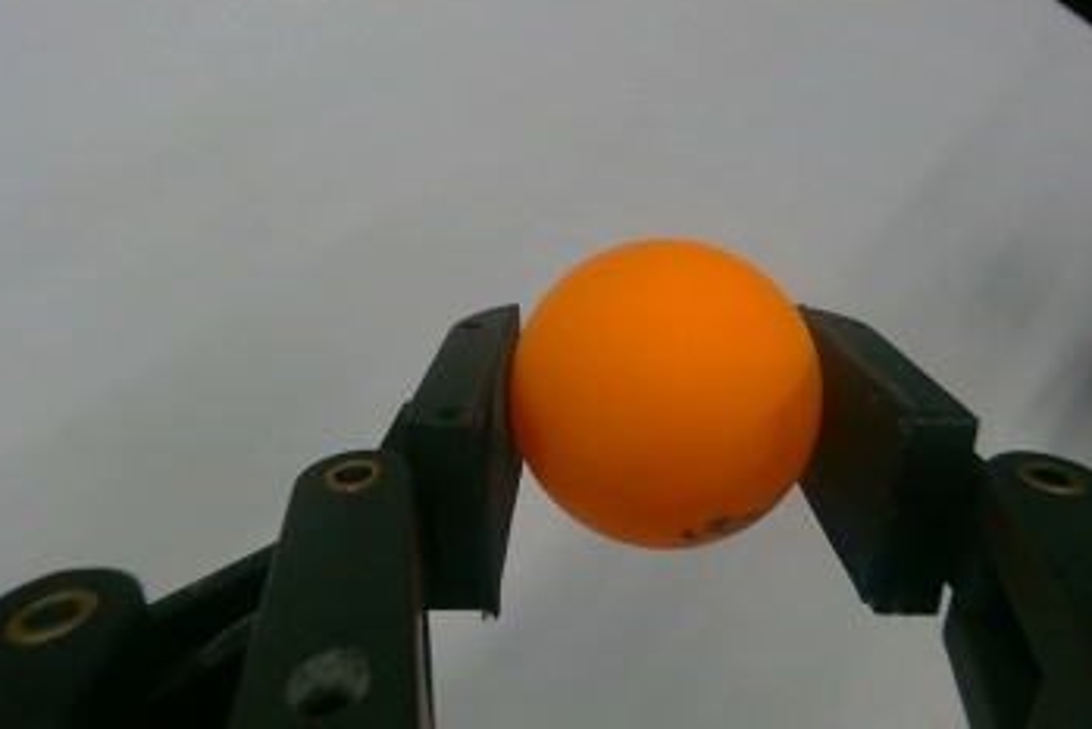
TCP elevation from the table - 4.2 inches
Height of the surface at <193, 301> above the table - 0.0 inches
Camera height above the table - 8.1 inches
